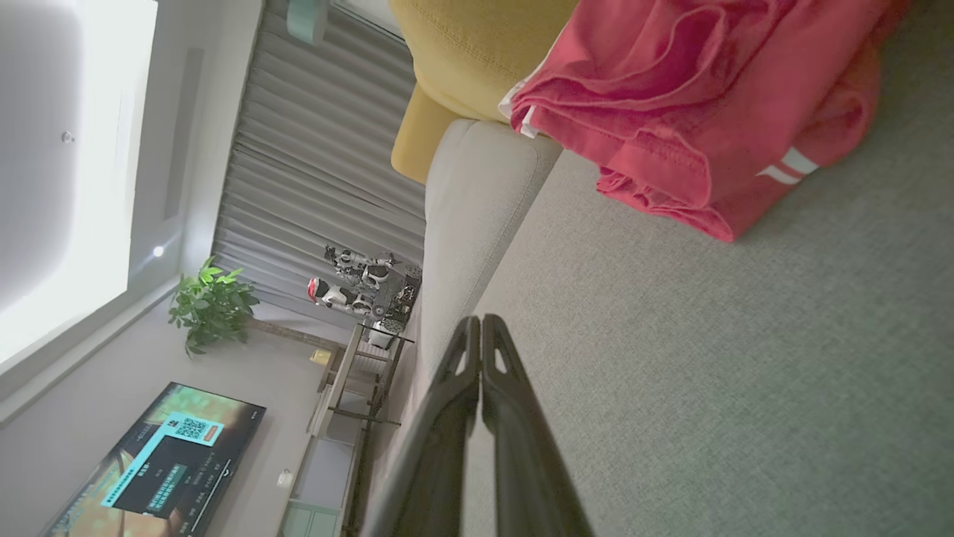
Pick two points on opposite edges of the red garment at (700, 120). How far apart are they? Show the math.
Physical span ≈ 16.2 cm
Opposite edges: (511, 120), (870, 120)
Apparent span = 870 - 511 = 359 px
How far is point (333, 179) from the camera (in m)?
3.657
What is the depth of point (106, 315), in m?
2.964
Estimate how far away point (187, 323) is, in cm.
318.4
